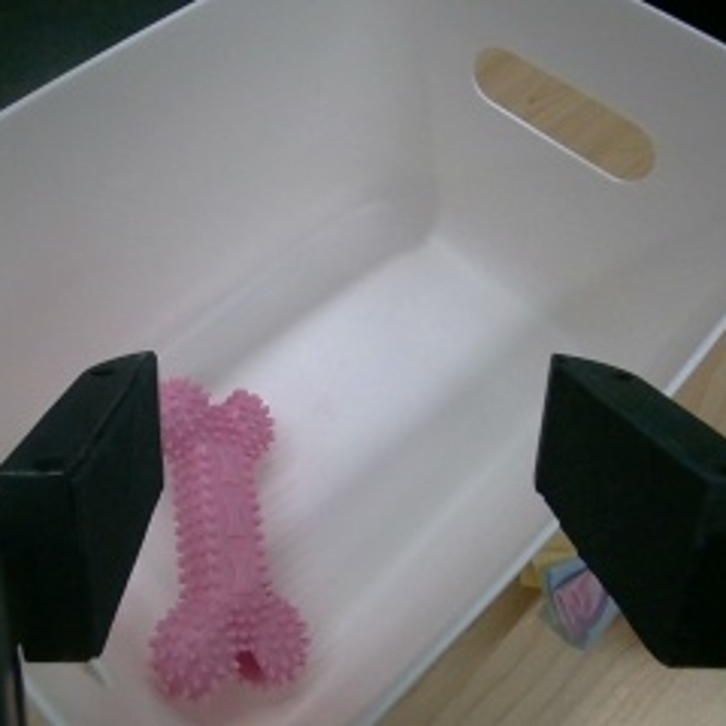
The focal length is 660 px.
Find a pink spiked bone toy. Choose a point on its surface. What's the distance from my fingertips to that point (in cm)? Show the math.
Where the fingertips would meet: at (343, 407), depth ≈ 11.4 cm
Pink spiked bone toy: at (231, 630), depth ≈ 22.2 cm
Forward = object depth − fingertip depth = 22.2 − 11.4 = 10.8 cm
Right of the fingertips ≈ -2.9 cm
Down from the fingertips ≈ 8.3 cm
Total distance = √(forward² + right² + down²) = √(10.8² + (-2.9)² + 8.3²) = 13.9 cm
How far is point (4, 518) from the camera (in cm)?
7.0
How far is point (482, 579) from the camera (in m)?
0.268
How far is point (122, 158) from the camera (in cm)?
23.4
